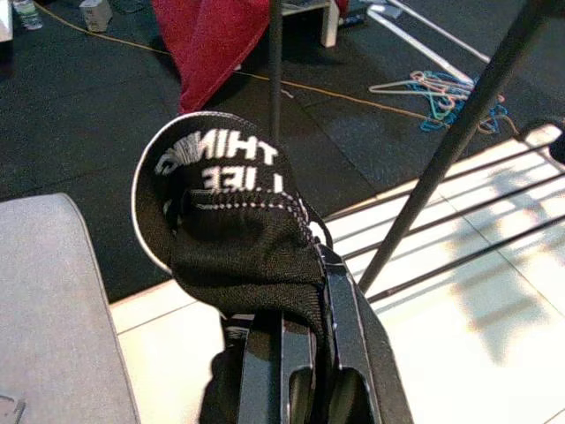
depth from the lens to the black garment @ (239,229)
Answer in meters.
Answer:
0.079 meters
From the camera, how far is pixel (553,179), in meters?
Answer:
1.114 meters
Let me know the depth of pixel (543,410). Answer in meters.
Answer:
0.738 meters
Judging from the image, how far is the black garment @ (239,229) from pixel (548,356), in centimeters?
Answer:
100.7 centimeters
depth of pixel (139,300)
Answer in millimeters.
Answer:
854 millimeters
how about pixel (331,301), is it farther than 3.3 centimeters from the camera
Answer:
yes
